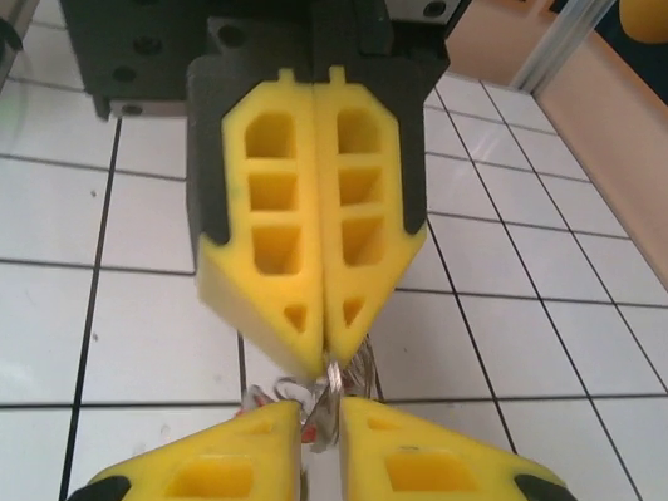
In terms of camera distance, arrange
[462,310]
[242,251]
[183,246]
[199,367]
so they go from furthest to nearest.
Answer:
1. [462,310]
2. [183,246]
3. [199,367]
4. [242,251]

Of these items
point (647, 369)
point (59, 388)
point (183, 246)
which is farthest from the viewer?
point (647, 369)

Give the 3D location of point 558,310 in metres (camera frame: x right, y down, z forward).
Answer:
(0.217, 0.058, 0.491)

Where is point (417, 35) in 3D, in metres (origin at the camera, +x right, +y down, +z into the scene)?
(0.024, -0.062, 0.143)

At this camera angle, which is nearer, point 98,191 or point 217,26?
point 217,26

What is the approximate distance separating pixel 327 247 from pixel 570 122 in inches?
31.56

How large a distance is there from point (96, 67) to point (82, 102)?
1.224 ft

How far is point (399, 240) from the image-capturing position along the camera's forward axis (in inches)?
4.40

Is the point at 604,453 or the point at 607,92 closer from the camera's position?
the point at 604,453

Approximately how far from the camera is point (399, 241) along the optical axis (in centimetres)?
11.2

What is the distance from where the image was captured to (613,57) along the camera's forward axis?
0.728 m

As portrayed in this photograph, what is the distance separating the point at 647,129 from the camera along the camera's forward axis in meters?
0.671

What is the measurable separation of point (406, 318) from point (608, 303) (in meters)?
0.253

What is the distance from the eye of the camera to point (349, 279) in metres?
0.107

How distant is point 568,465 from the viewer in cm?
38.1

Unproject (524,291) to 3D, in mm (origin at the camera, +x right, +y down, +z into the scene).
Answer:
(184, 40, 491)

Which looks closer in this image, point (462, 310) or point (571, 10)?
point (462, 310)

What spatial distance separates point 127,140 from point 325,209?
379 millimetres

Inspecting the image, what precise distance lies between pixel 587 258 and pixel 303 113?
0.549 m

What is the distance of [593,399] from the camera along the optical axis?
434 mm

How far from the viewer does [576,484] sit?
14.71 inches

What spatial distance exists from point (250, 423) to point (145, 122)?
1.402 feet

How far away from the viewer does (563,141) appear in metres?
0.743
